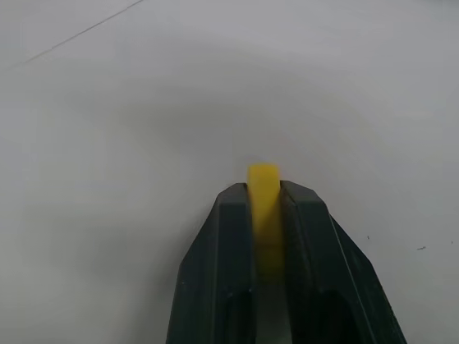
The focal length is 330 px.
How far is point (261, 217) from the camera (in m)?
0.084
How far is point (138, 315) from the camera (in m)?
0.084
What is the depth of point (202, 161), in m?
0.112
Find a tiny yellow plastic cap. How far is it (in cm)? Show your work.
Position in the image: (263, 185)
Edges: (262, 162), (269, 281)
Apparent size = √((269 − 262)² + (281 − 162)²) = 119 px
True size ≈ 3.2 cm
Distance = focal length × true size / apparent size = 330 × 3.2 / 119 = 8.9 cm
